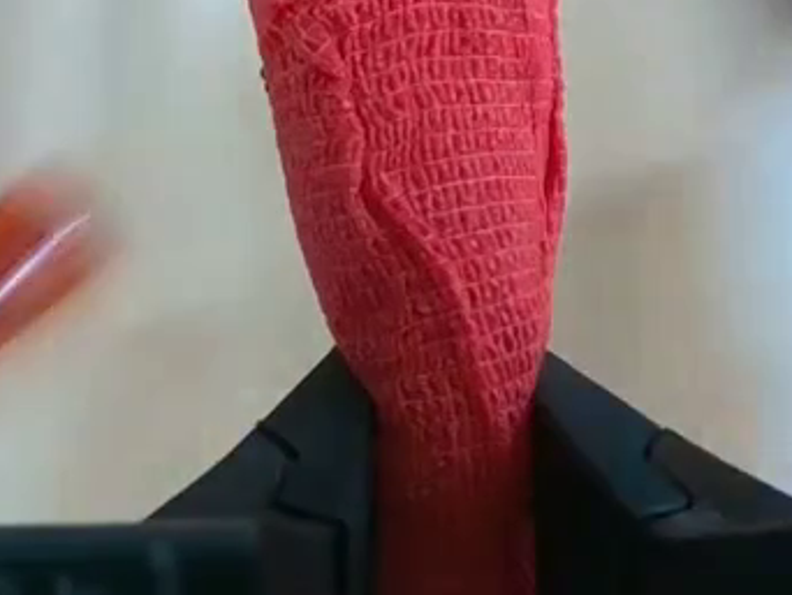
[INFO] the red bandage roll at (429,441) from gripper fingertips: 31 mm
